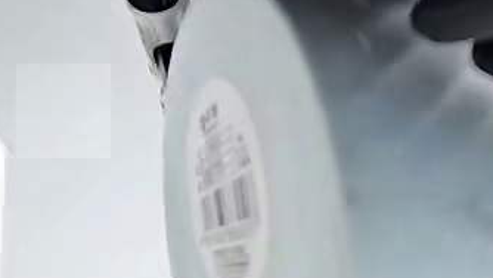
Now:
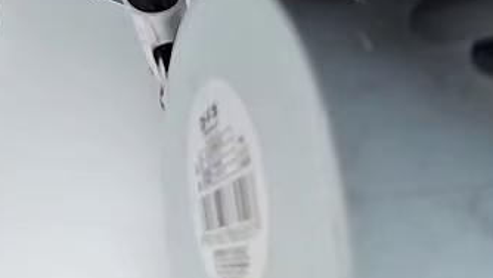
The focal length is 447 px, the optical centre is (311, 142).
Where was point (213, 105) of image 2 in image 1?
moved
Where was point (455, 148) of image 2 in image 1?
moved
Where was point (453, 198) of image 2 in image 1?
moved
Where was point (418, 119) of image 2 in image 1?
moved
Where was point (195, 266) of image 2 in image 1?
on the gripper
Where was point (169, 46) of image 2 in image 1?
on the gripper
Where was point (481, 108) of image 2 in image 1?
moved
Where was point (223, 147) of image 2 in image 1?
moved
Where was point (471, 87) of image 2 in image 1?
moved
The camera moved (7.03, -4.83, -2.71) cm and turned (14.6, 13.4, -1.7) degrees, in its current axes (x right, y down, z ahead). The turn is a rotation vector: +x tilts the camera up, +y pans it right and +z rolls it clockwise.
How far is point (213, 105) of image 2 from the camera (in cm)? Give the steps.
In image 1: it moved, so can't triangulate
Depth: about 8.8 cm
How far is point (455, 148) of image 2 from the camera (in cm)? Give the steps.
In image 1: it moved, so can't triangulate
Depth: about 6.8 cm
